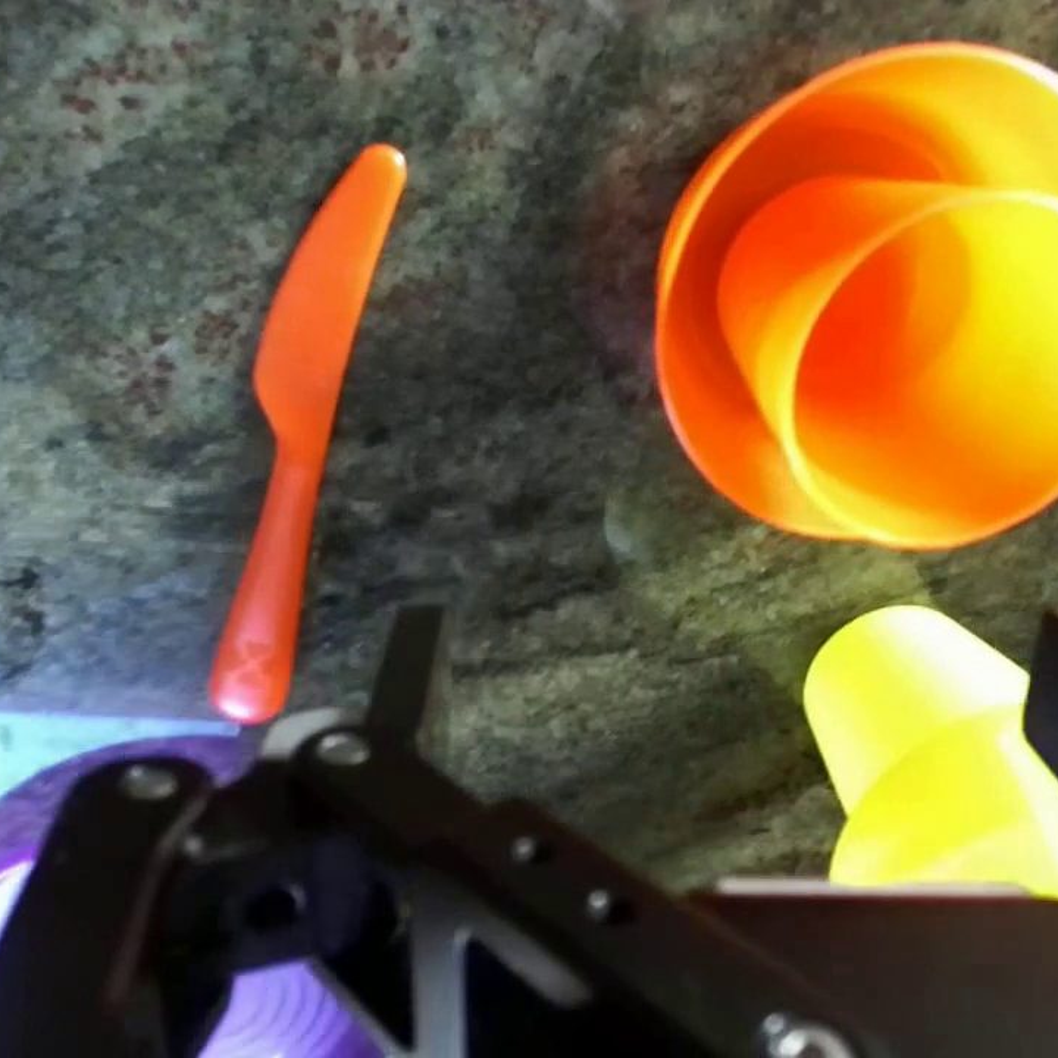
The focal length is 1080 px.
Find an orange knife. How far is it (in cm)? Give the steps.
Pixel: (304, 385)
Edge pixels: (227, 716), (355, 157)
Span in pixels = sqrt((355 - 227)**2 + (716 - 157)**2) = 573 px
Physical span ~ 16.5 cm
Depth = focal length * physical span / span in pixels = 1080 * 16.5 / 573 = 31.1 cm
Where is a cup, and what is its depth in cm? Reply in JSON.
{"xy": [951, 369], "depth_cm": 28.3}
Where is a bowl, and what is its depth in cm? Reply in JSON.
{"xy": [691, 331], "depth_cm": 27.3}
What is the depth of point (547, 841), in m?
0.093
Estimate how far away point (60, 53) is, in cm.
24.6
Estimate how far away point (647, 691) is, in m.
0.354
